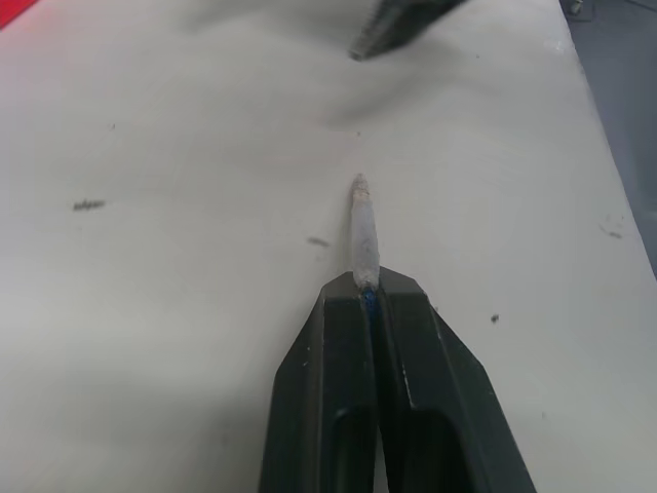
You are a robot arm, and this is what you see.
Is pixel [216, 295] further away from the camera than pixel [395, 342]?
Yes

Depth check: is pixel [581, 78] in front of pixel [588, 233] from the camera's point of view?
No

Estimate the distance that separates pixel [486, 385] and pixel [588, 233]. Give it in inches. Number only.
3.5

Can you tell me which is farther away, pixel [486, 385] or pixel [353, 166]?
pixel [353, 166]

